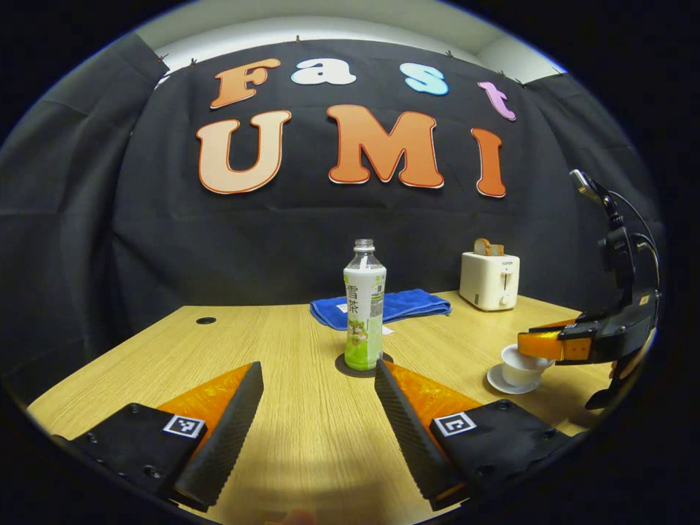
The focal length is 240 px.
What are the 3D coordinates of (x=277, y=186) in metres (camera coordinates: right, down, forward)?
(-0.212, -0.263, 0.642)

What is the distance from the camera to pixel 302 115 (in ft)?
2.04

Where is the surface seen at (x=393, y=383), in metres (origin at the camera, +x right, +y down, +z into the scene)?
(0.026, 0.075, 0.112)

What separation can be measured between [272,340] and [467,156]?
3.121ft

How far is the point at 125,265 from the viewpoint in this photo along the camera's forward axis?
559mm

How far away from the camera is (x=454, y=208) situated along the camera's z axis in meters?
0.74

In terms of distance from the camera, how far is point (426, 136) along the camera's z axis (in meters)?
0.69

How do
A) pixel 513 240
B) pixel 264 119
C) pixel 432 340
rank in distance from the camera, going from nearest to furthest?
pixel 432 340
pixel 264 119
pixel 513 240

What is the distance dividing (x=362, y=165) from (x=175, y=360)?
757 millimetres

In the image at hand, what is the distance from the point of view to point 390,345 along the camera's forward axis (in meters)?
0.45

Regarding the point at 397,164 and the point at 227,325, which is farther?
the point at 397,164

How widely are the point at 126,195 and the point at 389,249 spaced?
0.98 meters

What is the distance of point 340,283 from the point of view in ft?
2.35

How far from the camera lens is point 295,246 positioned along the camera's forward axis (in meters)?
0.68

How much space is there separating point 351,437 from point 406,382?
17.3cm

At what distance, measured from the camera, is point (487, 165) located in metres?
0.75

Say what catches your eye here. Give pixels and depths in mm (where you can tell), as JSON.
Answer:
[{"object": "dark round coaster", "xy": [351, 372], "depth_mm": 350}, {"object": "white teacup", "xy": [519, 367]}, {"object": "water bottle", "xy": [364, 309]}]

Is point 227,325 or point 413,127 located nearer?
point 227,325
